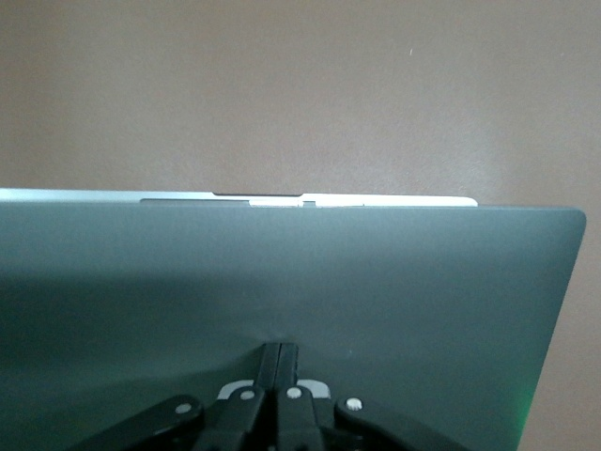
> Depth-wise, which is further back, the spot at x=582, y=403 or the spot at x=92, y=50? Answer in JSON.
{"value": "spot at x=582, y=403"}
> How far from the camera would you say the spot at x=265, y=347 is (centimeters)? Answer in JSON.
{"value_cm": 14.9}
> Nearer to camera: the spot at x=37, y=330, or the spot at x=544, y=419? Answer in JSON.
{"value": "spot at x=37, y=330"}
